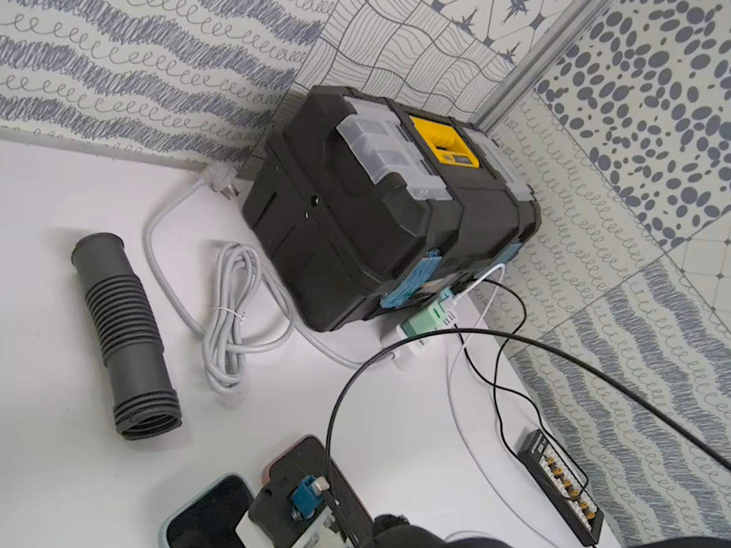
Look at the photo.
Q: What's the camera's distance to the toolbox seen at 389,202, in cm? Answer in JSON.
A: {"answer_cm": 43.2}
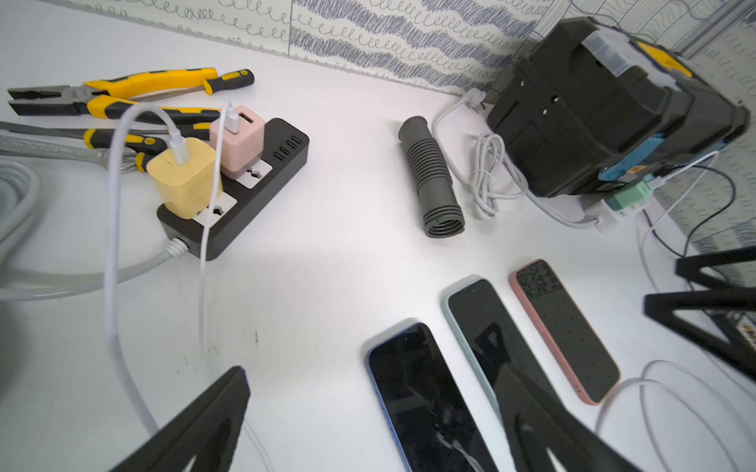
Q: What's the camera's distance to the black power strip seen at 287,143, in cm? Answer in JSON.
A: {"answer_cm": 28.9}
